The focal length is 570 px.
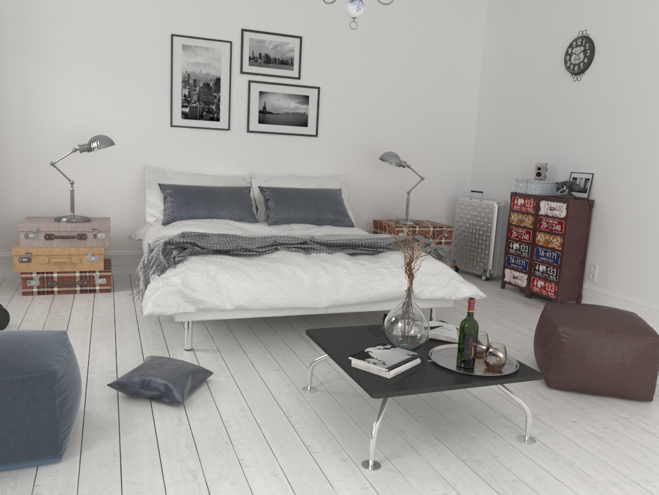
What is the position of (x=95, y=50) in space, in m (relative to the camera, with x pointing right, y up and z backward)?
(-2.01, 1.69, -4.91)

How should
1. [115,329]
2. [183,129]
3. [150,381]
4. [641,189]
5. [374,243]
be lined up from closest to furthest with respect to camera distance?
[150,381], [115,329], [374,243], [641,189], [183,129]

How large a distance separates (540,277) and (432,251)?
1.45 meters

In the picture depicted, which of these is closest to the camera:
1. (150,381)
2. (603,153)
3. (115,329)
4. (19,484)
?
(19,484)

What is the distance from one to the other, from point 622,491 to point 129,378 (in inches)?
84.4

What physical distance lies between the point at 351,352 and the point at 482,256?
359cm

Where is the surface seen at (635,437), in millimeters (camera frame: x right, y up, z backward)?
(1394, -863, -2600)

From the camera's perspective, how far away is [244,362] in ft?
10.7

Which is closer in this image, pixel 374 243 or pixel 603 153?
pixel 374 243

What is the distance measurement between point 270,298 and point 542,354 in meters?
1.57

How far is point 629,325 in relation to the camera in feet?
9.91

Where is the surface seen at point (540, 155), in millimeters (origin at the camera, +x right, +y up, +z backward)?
(2011, 872, -5429)

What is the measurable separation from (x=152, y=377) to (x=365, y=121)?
12.9ft

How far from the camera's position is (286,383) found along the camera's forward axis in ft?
9.84

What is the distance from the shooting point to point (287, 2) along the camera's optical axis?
17.8 ft

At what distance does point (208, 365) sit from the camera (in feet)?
10.5

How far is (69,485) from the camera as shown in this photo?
2.01 meters

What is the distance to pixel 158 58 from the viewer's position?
5.10 metres

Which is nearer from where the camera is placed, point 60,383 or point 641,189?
point 60,383

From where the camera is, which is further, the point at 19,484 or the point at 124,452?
the point at 124,452

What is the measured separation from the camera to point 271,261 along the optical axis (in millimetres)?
3576

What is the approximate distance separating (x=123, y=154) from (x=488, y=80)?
384cm

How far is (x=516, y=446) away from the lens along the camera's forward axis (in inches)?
96.6
